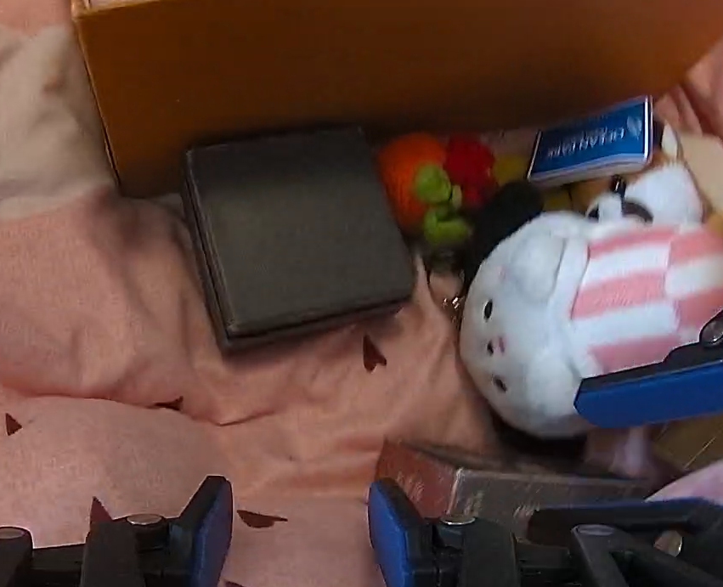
The surface at (662,216) lies at a distance from the surface at (477,295) of about 0.076m.
Comparing the black square case at (294,235) with the blue booklet at (591,142), the object at greater depth is the blue booklet.
The open orange carton at (387,48) sits 0.204m from the camera.
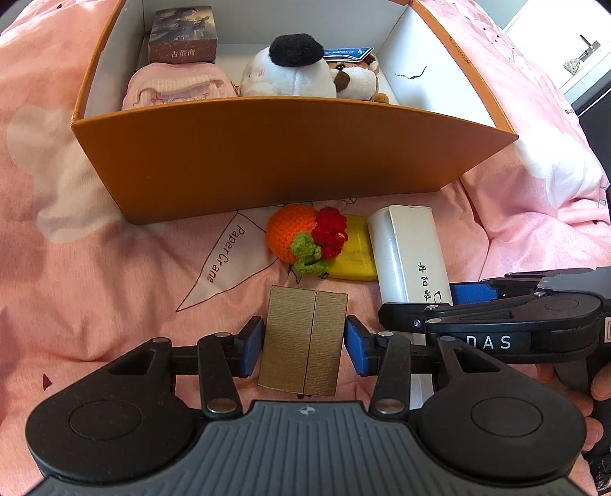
The dark card box at (183,34) lies at a distance from the orange open box at (267,152) of about 0.137m.
The small gold box at (303,339) sits 0.138m from the camera.
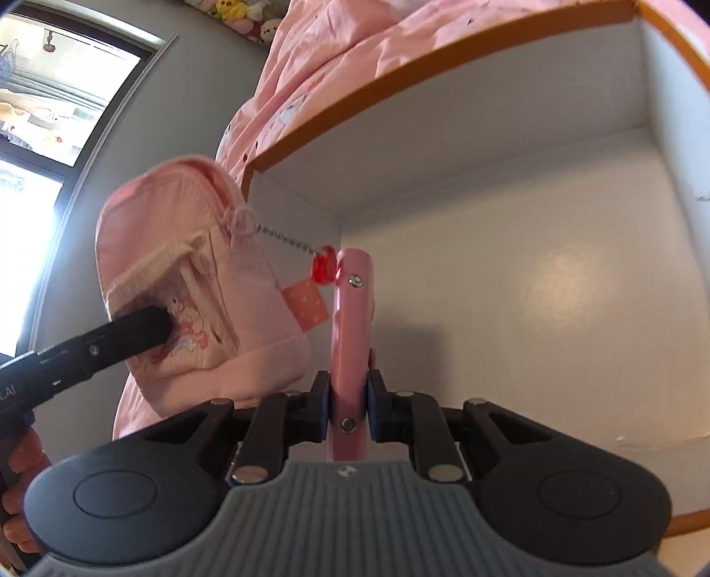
The surface at (547,254) lies at a distance from the box at (444,62) of about 0.126m.
The box at (444,62) sits 0.136m from the camera.
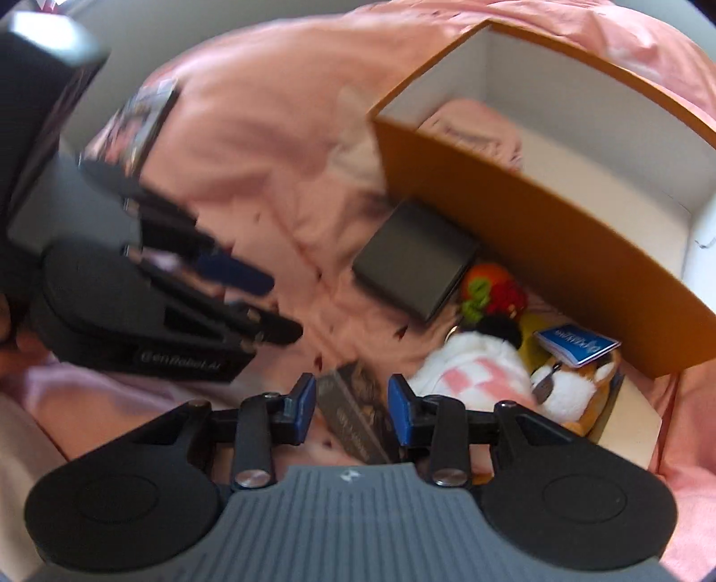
The brown-and-white plush at (577,394) lies at a distance from the surface at (285,104) of about 0.271m.
The brown-and-white plush at (577,394) sits 0.153m from the camera.
